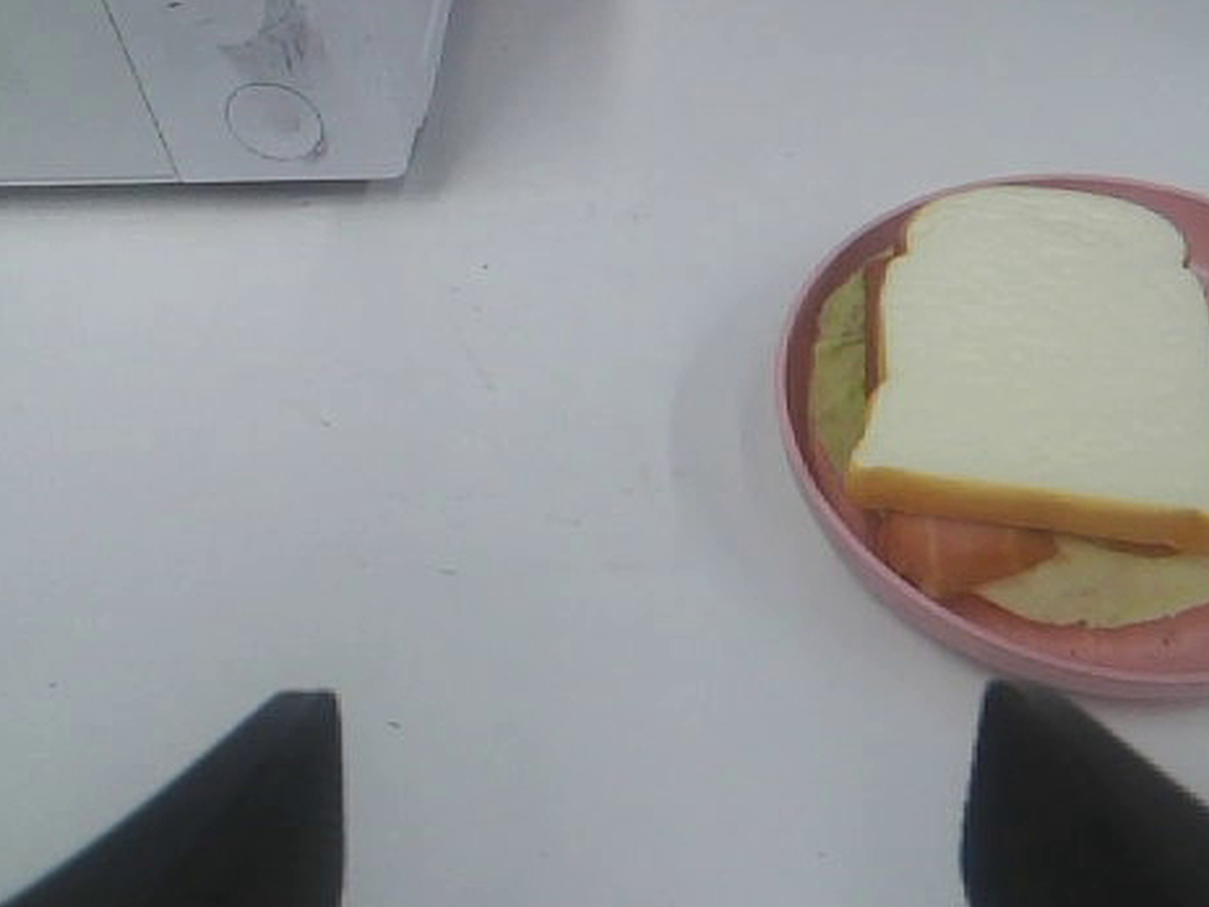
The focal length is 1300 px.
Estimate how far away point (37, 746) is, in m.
0.387
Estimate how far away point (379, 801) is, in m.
0.371
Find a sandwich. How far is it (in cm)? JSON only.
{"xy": [1046, 433], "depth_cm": 38.1}
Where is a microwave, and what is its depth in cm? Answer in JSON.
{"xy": [37, 24], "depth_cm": 47.0}
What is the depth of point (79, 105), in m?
0.497
